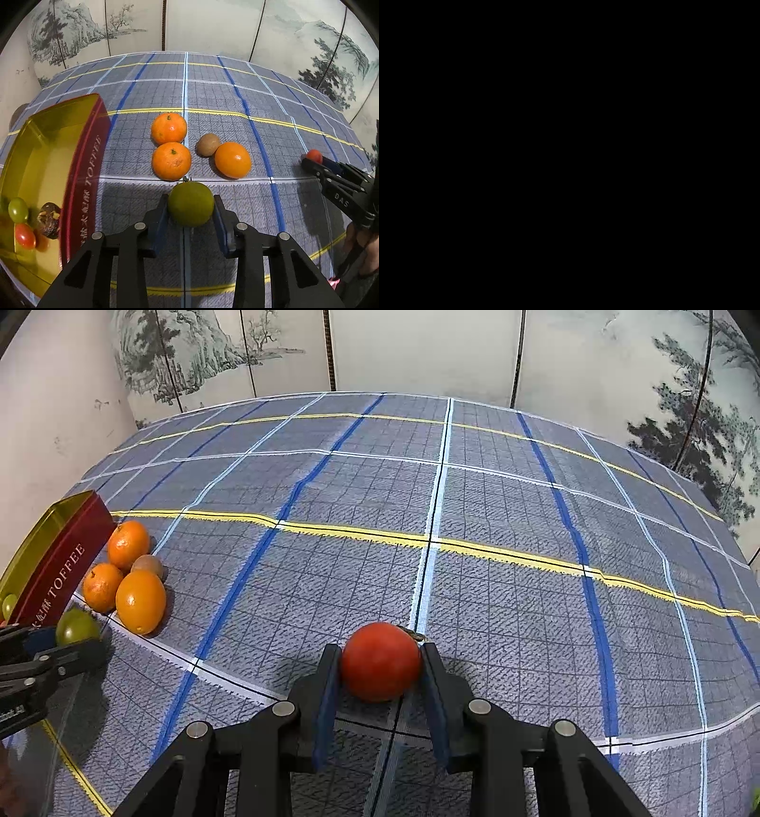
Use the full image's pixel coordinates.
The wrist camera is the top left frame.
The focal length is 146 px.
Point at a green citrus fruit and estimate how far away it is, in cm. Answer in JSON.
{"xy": [190, 204], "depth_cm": 9.6}
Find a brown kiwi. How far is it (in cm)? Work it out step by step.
Location: (208, 144)
Endpoints: (199, 156), (215, 134)
Apparent size = √((215 − 199)² + (156 − 134)²) = 27 px
Actual size ≈ 2.9 cm
Depth = focal length × actual size / apparent size = 146 × 2.9 / 27 = 15.7 cm
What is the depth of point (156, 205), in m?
0.129
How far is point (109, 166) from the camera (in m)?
0.147
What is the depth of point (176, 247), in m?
0.111
